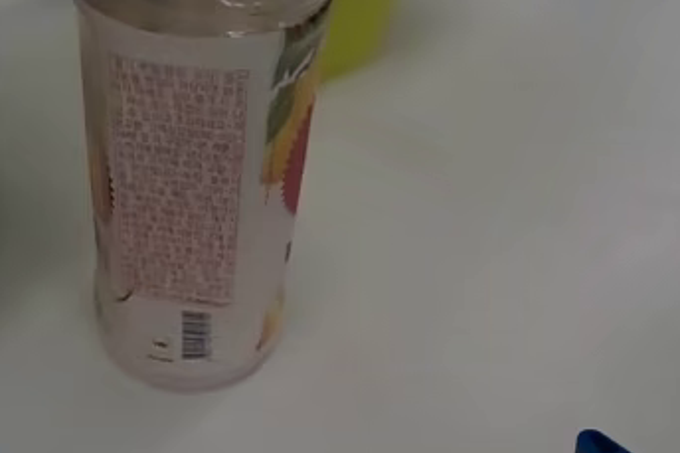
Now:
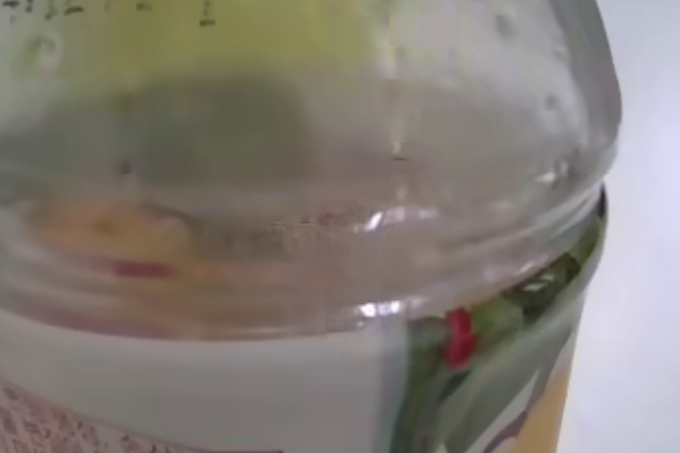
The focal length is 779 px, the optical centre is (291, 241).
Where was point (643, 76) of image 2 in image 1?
out of view
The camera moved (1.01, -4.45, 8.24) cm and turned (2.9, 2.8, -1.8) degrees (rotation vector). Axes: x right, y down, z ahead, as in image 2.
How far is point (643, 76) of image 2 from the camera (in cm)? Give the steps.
Same point in image 1: out of view, so can't triangulate
Estimated depth ~ 48.6 cm
